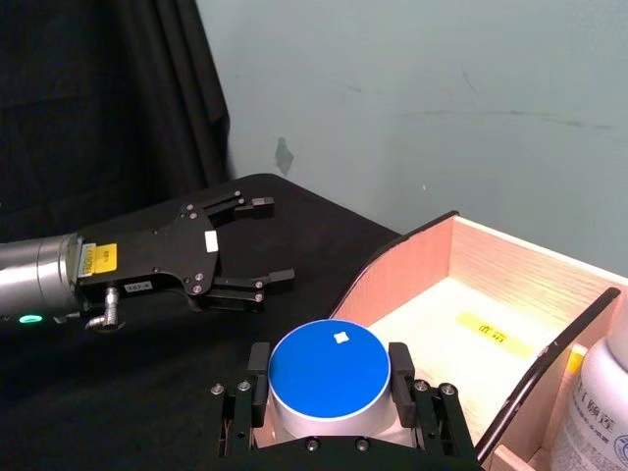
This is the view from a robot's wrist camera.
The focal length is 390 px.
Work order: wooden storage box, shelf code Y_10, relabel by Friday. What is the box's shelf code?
Y_10
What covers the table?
The table is covered with a black cloth.
Which is further off, the point at x=379, y=426 or the point at x=522, y=289?
point at x=522, y=289
Which is farther out, the point at x=408, y=170 or the point at x=175, y=376?
point at x=408, y=170
What's nearer the camera in this picture, the point at x=478, y=408 or the blue lid @ x=329, y=368?
blue lid @ x=329, y=368
Find the depth of the point at x=162, y=52. [inches] Just the number.
31
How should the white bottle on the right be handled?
Keep upright, grip gently
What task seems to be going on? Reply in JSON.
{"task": "moving a round container held in a gripper"}
